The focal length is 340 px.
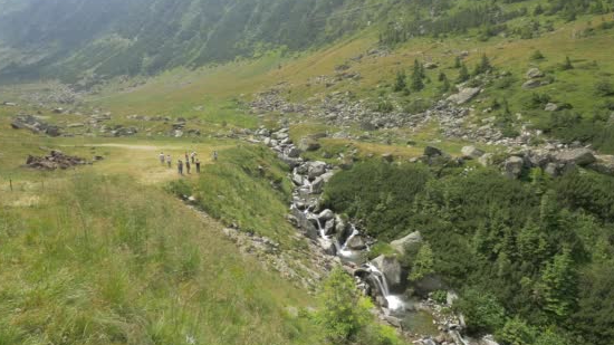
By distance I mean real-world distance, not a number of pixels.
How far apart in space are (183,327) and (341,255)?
2192 centimetres

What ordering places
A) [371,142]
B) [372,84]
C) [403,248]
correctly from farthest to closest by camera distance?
1. [372,84]
2. [371,142]
3. [403,248]

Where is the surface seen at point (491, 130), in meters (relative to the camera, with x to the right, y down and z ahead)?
(24.06, -5.52, 44.38)

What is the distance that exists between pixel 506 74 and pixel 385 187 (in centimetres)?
4240

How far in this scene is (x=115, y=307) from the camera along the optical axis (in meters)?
5.21

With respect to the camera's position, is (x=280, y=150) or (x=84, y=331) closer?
(x=84, y=331)

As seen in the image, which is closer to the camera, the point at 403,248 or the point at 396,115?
the point at 403,248

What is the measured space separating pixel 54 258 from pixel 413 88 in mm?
68086

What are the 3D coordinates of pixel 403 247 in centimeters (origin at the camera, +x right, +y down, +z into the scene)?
(703, 544, 2469)

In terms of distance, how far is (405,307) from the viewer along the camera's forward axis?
21.4 meters

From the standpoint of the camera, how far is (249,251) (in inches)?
717

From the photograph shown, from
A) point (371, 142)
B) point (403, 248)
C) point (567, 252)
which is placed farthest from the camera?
point (371, 142)

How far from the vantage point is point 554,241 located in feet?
69.8

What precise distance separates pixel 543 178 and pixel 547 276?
29.8 feet

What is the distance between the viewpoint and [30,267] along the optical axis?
5.95 meters

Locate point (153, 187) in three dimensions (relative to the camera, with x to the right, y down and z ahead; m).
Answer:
(-10.33, 0.98, 22.88)

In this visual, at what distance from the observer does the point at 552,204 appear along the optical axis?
2234 centimetres

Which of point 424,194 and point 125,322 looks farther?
point 424,194

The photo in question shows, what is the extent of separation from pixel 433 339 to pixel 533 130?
3257cm

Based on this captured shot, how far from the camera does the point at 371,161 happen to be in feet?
123

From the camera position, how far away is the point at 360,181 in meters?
33.4

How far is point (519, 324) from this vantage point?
19011 millimetres

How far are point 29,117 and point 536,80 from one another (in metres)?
83.8
